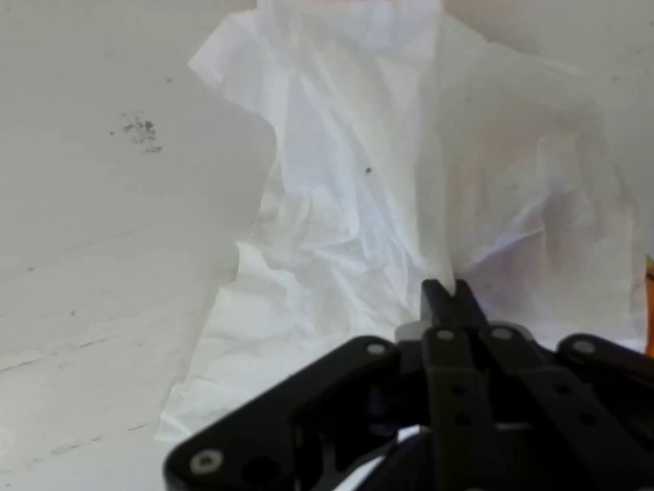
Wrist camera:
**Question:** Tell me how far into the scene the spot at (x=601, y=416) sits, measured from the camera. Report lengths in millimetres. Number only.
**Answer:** 87

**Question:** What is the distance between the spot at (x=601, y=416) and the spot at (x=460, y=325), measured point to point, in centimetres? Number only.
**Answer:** 4.9

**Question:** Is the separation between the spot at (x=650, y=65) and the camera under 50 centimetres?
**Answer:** yes

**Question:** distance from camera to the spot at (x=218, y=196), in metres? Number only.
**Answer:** 0.194

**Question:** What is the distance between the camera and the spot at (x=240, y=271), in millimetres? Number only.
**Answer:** 201

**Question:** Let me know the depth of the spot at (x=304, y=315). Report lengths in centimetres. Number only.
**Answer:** 20.5

